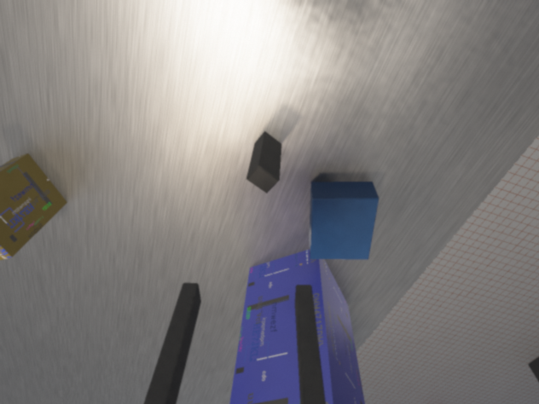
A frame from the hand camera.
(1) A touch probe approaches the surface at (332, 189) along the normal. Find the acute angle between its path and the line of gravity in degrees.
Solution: 90
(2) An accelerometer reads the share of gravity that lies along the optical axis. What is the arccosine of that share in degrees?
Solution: 34
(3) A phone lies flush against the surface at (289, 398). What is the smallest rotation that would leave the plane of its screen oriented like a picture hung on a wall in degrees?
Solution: 0
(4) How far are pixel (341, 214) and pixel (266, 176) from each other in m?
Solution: 0.079
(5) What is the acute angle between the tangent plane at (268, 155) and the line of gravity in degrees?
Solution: 0
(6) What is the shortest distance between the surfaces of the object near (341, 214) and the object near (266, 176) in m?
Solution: 0.038
